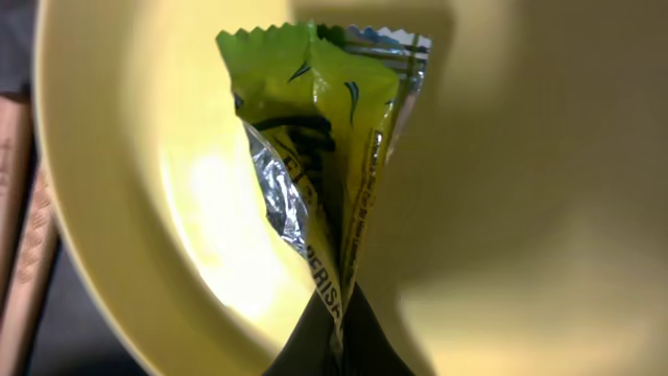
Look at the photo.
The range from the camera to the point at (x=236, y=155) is 9 cm.
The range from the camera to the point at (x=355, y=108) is 7 cm.
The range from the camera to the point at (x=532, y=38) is 8 cm.
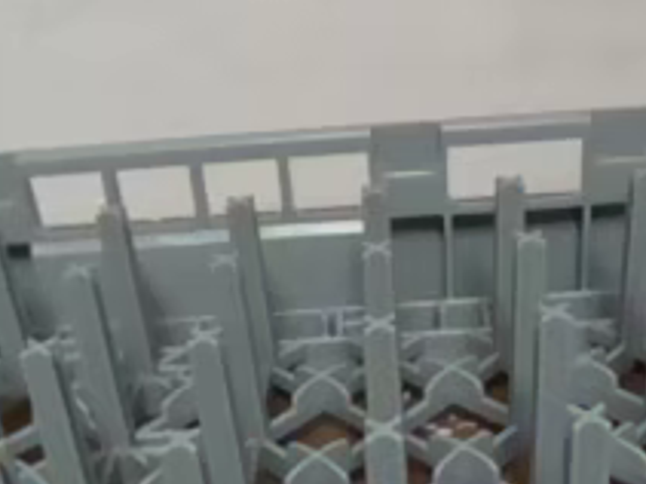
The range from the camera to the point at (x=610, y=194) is 45 cm.
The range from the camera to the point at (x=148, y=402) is 42 cm.
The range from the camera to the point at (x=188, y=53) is 59 cm.
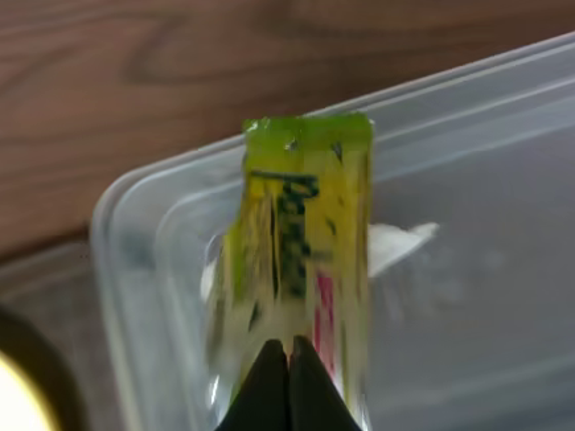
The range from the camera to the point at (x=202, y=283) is 24 cm.
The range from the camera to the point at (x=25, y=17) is 28 cm.
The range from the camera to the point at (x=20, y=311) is 25 cm.
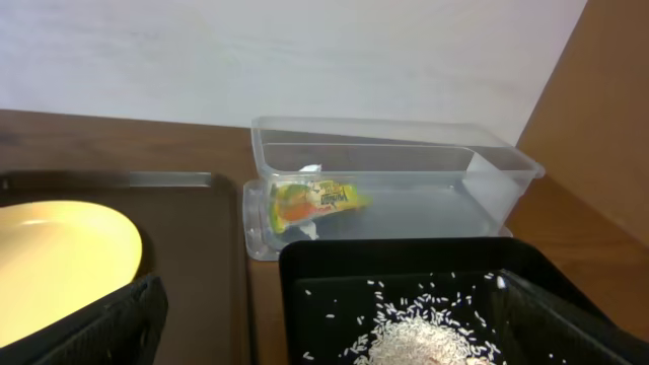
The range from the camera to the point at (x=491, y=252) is 35 cm.
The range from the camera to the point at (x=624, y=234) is 47 cm.
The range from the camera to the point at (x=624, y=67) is 50 cm.
